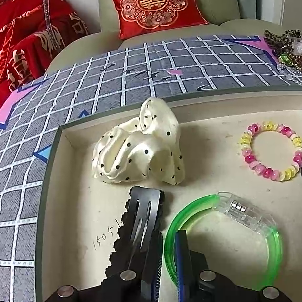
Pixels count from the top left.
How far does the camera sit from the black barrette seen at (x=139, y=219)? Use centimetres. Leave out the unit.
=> 13.4
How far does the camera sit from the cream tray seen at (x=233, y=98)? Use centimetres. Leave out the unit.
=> 18.6
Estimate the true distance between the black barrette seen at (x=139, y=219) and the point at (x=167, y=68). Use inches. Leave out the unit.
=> 9.6
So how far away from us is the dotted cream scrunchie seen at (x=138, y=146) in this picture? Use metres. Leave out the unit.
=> 0.121
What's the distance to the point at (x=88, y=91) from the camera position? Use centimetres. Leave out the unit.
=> 29.5
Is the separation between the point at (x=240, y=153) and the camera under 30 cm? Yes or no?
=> yes
